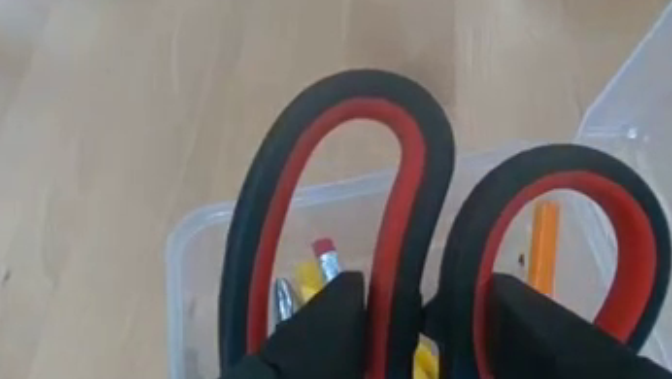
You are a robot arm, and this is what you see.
Estimate how far from the lens the scissors @ (418, 228) is. Roughly is fine. Tell me briefly.
It's about 10 cm away.
Estimate how far from the lens the point at (618, 144) is. Roughly is fine. Tell me briefly.
It's about 23 cm away.
Estimate how far from the lens the point at (333, 308) is. Roughly is fine. Tell me briefly.
It's about 9 cm away.
